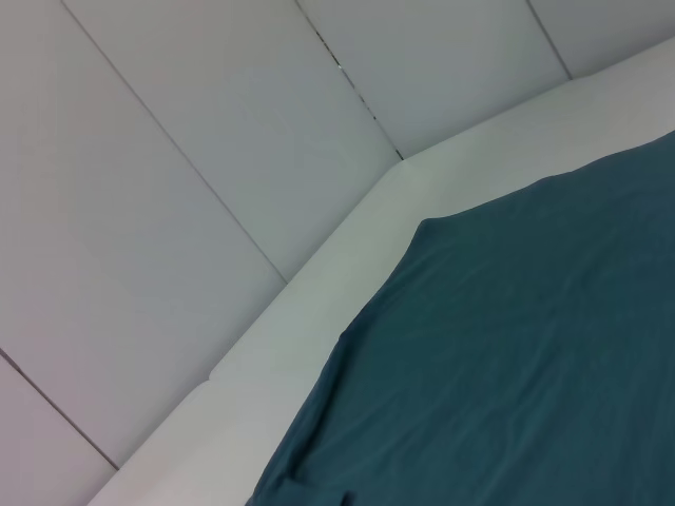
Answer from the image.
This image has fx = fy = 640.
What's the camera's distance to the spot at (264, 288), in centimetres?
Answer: roughly 105.2 centimetres
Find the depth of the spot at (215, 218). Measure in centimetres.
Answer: roughly 101.6 centimetres
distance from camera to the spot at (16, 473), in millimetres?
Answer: roughly 791 millimetres
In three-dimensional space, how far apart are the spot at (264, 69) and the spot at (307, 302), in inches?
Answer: roughly 17.6 inches
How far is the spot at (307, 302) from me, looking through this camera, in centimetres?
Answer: roughly 90.6 centimetres
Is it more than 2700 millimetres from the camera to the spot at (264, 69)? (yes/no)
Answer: no
